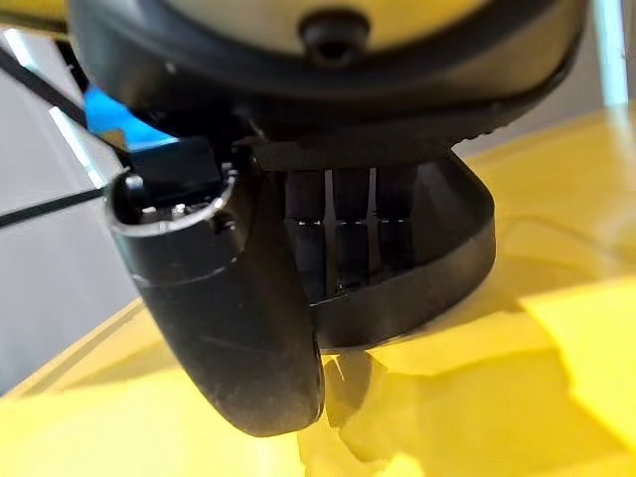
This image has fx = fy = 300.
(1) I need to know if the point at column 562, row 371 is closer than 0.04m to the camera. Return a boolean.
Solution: False
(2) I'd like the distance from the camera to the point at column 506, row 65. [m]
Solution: 0.046
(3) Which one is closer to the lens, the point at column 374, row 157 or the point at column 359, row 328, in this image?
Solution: point at column 374, row 157
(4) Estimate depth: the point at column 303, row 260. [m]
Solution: 0.132
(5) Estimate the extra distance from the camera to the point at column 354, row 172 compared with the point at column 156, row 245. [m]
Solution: 0.081
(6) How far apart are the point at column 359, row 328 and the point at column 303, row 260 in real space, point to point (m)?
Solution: 0.037
